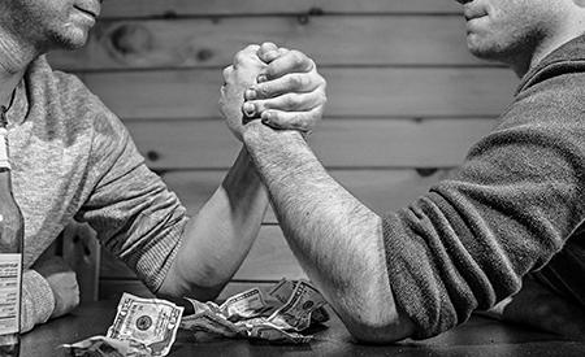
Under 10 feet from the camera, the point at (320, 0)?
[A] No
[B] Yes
B
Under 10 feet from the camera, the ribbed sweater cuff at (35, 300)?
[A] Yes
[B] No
A
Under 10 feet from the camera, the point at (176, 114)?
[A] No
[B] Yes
B
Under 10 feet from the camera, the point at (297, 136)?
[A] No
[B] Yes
B
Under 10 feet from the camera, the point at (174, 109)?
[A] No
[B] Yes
B
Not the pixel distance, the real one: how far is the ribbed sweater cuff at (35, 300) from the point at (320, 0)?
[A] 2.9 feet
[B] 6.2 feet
A
